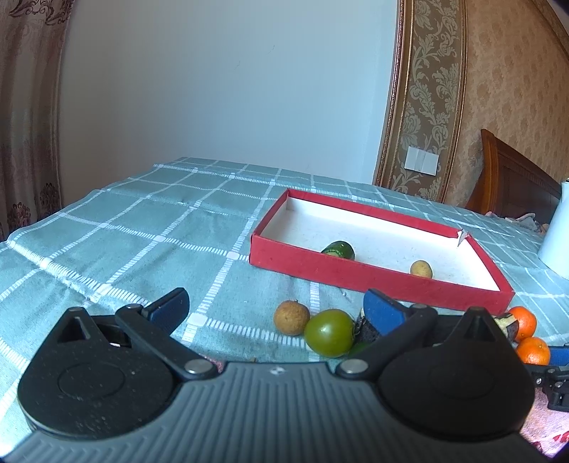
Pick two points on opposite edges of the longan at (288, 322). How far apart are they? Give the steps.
Real span: about 2.6 cm
Edge pixels: (283, 334), (298, 302)
Span in pixels = sqrt((298 - 283)^2 + (334 - 302)^2) = 35 px
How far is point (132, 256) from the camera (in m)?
0.241
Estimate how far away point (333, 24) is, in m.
0.720
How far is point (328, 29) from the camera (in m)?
0.730
